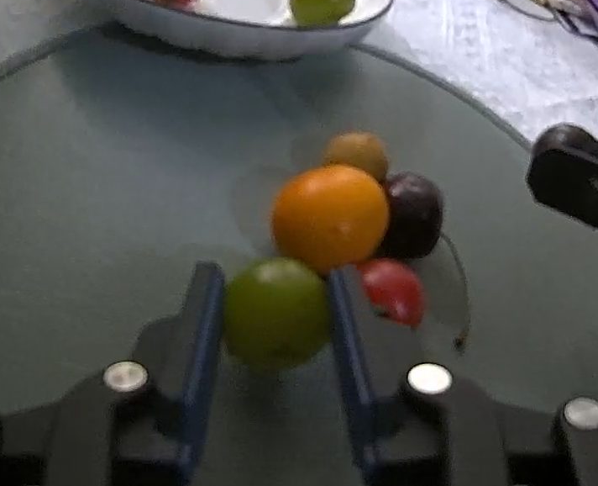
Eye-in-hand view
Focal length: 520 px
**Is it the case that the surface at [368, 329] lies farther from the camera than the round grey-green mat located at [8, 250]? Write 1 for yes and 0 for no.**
0

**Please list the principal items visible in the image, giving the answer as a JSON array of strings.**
["gripper jaws", "green fruit", "orange fruit", "dark purple fruit", "small red fruit", "yellowish-brown fruit", "white dish with a dark rim", "grey-green surface"]

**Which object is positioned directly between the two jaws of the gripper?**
A round green fruit.

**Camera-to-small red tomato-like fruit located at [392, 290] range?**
14.1 cm

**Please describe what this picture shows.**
A dark gripper is closing around a round green fruit beside several other colourful fruits on a grey-green surface, with part of a white dish visible behind them.

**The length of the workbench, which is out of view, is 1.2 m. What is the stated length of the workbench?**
1.2 m

